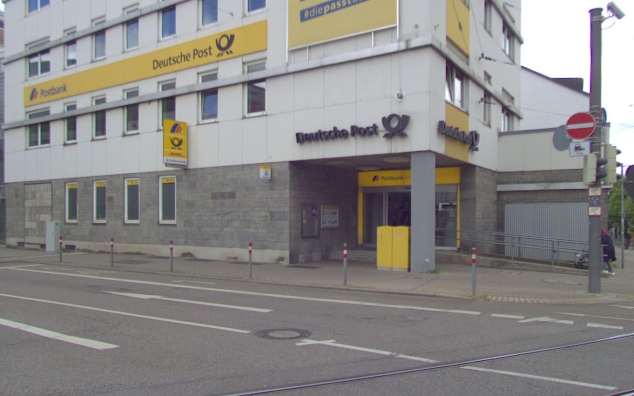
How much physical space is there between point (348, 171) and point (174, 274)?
27.7 ft

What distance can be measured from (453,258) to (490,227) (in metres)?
3.85

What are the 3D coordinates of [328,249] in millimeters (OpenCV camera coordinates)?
(410, 1896, 18679)

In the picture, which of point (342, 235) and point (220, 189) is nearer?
point (220, 189)

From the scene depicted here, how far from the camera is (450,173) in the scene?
61.5ft

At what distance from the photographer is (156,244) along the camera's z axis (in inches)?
798

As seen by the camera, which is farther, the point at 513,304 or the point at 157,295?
the point at 157,295

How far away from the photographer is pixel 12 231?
26.7 m

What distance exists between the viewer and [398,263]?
48.2 feet

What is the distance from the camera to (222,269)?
15.7 meters

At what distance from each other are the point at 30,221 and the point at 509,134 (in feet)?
77.4

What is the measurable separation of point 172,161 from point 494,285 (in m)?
12.3

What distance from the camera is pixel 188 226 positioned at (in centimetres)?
1932

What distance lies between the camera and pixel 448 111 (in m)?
15.5

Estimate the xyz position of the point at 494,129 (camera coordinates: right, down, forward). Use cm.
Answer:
(710, -265, 2033)

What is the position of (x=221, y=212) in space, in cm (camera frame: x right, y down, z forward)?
(-354, 52, 1841)

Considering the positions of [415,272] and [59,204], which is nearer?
[415,272]

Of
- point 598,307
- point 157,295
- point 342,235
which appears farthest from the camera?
point 342,235

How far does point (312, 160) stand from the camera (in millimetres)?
17237

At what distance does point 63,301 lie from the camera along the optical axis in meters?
9.42

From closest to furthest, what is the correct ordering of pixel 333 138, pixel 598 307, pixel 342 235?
1. pixel 598 307
2. pixel 333 138
3. pixel 342 235

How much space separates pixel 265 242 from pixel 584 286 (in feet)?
31.8

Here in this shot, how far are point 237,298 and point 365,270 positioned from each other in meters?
5.73
